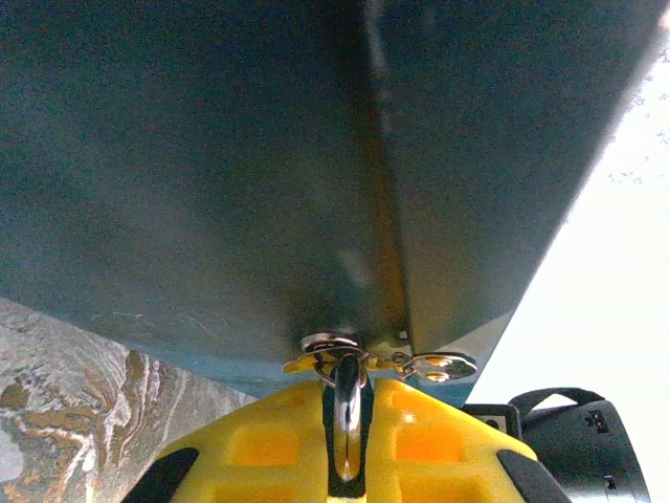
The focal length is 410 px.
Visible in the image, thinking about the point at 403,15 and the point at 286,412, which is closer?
the point at 403,15

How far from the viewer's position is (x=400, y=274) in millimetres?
64

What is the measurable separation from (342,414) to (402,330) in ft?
0.065

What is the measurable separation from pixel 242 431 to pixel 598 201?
70.6 centimetres

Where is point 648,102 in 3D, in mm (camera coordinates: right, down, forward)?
(456, -221, 600)

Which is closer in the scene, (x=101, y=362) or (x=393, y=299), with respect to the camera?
(x=393, y=299)

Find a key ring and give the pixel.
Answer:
(324,372)

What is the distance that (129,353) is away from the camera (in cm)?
10.3

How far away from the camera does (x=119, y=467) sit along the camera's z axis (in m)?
0.100

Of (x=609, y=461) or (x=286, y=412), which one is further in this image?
(x=609, y=461)

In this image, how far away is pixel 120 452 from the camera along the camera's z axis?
100mm

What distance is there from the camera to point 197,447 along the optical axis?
63mm

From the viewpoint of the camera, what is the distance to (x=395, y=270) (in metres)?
0.064

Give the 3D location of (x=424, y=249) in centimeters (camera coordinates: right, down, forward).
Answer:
(1.2, 0.0, 5.9)

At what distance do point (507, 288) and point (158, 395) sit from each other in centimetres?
9.7

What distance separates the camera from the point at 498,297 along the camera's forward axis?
72 millimetres

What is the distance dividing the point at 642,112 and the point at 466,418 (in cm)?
72.0

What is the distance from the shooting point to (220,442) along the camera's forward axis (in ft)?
0.212
